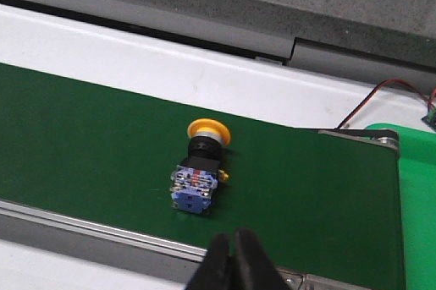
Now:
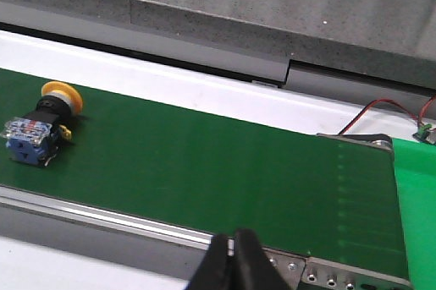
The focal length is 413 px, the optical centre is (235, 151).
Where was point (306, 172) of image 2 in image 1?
[307, 177]
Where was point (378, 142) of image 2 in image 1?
[384, 139]
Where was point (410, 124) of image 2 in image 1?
[420, 106]
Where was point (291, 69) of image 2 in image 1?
[297, 46]
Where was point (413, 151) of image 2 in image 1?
[420, 141]
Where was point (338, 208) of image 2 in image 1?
[338, 218]
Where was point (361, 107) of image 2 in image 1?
[369, 87]
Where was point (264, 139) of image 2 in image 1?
[265, 139]
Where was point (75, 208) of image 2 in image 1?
[72, 222]
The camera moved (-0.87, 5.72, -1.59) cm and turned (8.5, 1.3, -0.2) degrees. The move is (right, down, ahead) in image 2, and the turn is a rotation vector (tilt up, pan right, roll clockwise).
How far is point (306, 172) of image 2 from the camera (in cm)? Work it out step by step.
Match in image 1: (307, 177)
Lens distortion: small
Corrected for the turn = (307, 177) rotated by (-8.5, -1.3, 0.2) degrees = (299, 240)
Shift in y = 240 - 172 = 68 px
Pixels from centre = 240 - 151 = 89 px
Depth = (focal length * move down - pixels from centre * move ahead) / shift = (413 * 5.72 - 89 * (-1.59)) / 68 = (2362.36 - (-141.51)) / 68 = 2503.87 / 68 = 36.8 cm
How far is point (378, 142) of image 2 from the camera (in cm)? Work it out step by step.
Match in image 1: (384, 139)
Lens distortion: small
Corrected for the turn = (384, 139) rotated by (-8.5, -1.3, 0.2) degrees = (374, 201)
Shift in y = 201 - 142 = 59 px
Pixels from centre = 201 - 151 = 50 px
Depth = (focal length * move down - pixels from centre * move ahead) / shift = (413 * 5.72 - 50 * (-1.59)) / 59 = (2362.36 - (-79.5)) / 59 = 2441.86 / 59 = 41.4 cm
